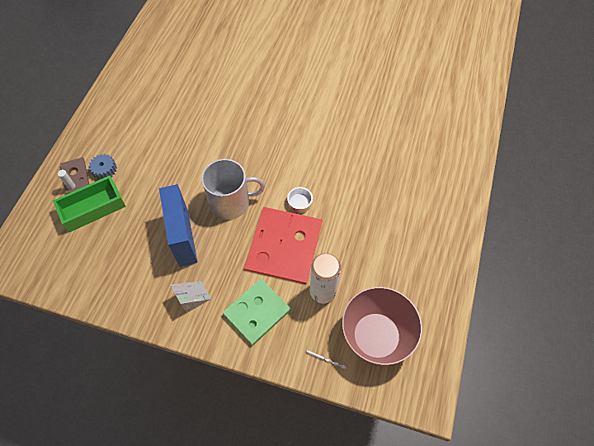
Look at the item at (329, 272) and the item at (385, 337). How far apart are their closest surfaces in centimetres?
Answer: 4cm.
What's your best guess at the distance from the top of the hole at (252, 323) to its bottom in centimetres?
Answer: 1cm.
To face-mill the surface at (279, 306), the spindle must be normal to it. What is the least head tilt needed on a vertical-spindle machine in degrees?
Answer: 0°.
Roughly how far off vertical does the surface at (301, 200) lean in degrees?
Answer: 90°.
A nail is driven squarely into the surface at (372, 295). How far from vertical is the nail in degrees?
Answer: 74°.
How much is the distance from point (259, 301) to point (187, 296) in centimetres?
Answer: 14cm.
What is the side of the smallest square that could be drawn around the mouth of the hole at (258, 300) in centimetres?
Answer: 2cm.
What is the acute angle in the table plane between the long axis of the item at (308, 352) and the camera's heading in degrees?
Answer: 67°.
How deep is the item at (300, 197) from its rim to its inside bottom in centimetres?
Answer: 2cm.
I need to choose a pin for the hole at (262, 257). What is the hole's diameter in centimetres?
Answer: 3cm.
